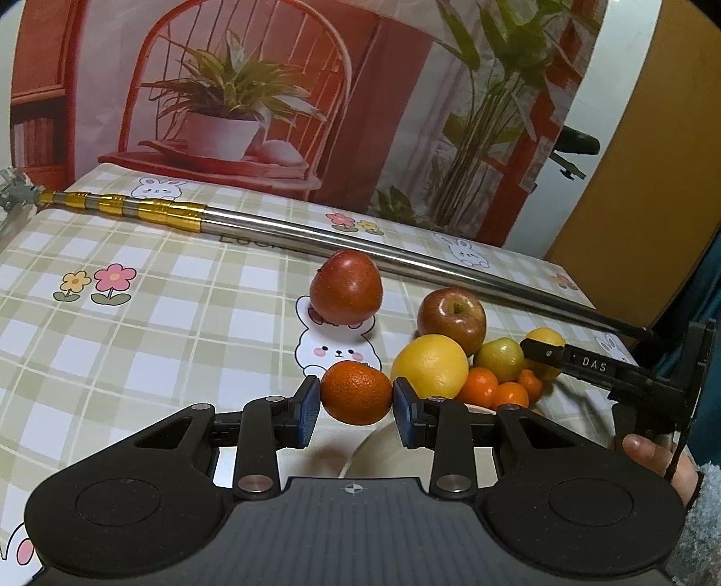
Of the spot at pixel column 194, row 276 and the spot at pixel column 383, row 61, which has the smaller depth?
the spot at pixel column 194, row 276
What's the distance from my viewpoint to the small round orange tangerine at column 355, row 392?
13.5 cm
